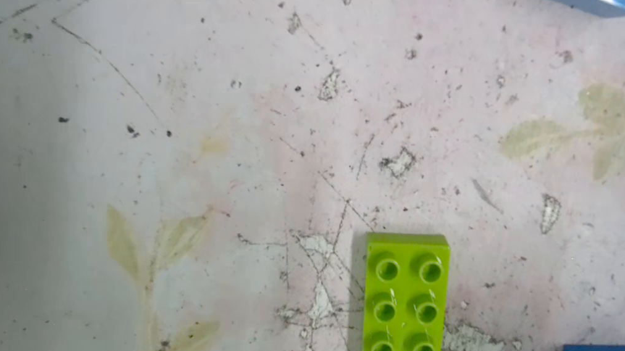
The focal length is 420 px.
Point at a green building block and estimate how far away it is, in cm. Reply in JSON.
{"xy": [407, 258], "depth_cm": 15.8}
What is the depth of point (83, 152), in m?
0.157
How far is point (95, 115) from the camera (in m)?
0.154
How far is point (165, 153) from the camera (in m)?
0.158
